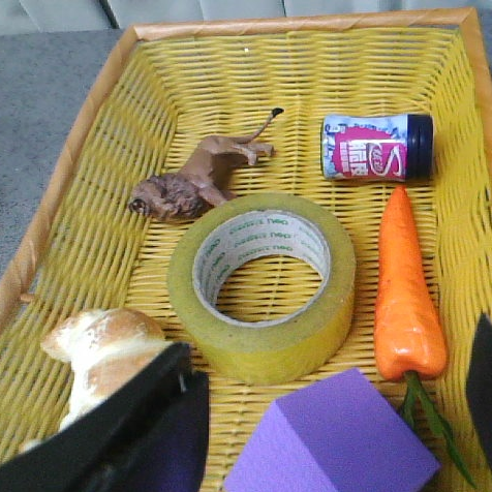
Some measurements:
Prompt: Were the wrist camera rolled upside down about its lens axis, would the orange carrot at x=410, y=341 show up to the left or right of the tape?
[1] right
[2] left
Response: 2

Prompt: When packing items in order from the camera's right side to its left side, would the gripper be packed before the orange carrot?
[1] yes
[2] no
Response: 2

